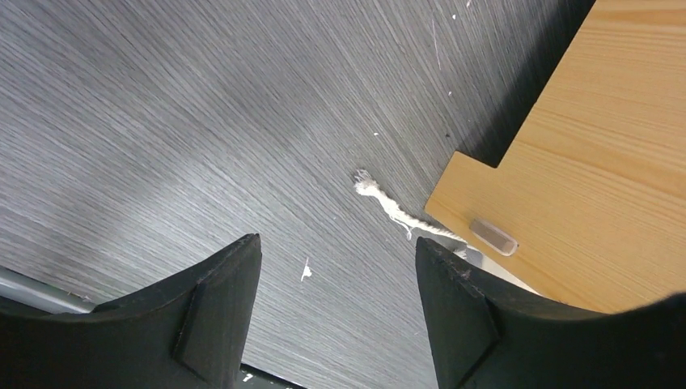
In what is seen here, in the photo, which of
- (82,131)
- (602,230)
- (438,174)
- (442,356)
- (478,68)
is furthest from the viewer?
(438,174)

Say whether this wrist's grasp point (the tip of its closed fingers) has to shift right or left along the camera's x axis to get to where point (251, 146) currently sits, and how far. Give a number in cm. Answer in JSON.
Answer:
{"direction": "left", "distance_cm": 5.7}

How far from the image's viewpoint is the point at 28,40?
0.528 ft

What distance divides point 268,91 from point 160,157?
0.251ft

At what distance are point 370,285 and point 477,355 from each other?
265 millimetres

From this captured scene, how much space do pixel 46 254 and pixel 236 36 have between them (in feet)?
0.55

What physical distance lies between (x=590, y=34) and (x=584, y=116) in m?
0.06

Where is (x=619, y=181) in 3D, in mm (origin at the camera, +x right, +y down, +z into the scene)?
(169, -9, 211)

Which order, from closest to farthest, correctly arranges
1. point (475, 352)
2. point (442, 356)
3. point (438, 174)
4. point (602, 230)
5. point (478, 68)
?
point (475, 352)
point (442, 356)
point (602, 230)
point (478, 68)
point (438, 174)

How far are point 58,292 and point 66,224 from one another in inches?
1.92

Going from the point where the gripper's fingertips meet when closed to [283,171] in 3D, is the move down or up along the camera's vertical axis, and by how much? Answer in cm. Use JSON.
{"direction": "up", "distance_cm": 3.6}

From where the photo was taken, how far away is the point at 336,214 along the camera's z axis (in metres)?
0.28

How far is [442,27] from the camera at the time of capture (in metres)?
0.25

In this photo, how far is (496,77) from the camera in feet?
0.97

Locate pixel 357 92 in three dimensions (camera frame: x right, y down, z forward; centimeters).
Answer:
(1.1, -7.3, 24.6)

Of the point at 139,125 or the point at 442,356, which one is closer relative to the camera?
the point at 442,356

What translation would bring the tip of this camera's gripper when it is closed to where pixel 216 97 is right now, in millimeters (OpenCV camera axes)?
(-72, -77, 57)

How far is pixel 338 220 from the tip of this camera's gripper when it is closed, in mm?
138

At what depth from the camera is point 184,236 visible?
235 millimetres

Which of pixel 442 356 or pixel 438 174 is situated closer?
pixel 442 356

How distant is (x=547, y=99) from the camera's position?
257mm

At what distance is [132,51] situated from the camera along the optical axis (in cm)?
17.9

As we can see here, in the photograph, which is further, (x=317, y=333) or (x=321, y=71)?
(x=317, y=333)

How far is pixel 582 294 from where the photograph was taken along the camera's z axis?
0.21 m

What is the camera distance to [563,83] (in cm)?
25.0

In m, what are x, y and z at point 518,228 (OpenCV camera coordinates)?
(0.126, 0.023, 0.249)

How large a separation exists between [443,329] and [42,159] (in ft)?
0.70
